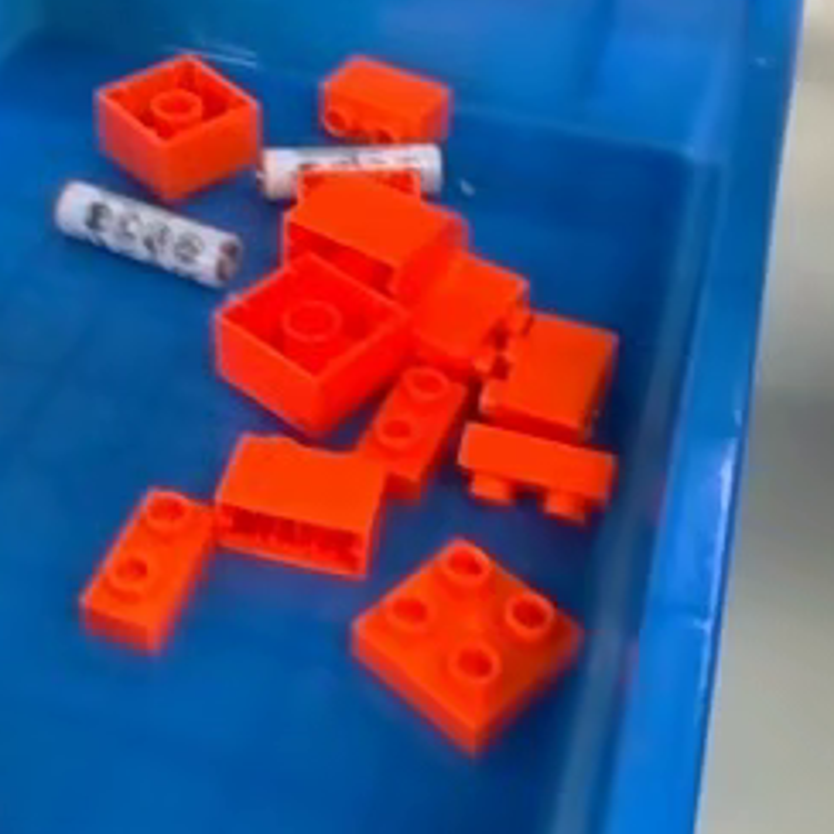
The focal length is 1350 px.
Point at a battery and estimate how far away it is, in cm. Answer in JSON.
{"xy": [100, 217], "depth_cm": 32.8}
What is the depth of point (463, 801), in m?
0.222
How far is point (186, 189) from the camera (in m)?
0.345
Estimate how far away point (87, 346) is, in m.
0.308
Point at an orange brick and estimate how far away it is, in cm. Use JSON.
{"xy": [459, 640], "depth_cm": 23.4}
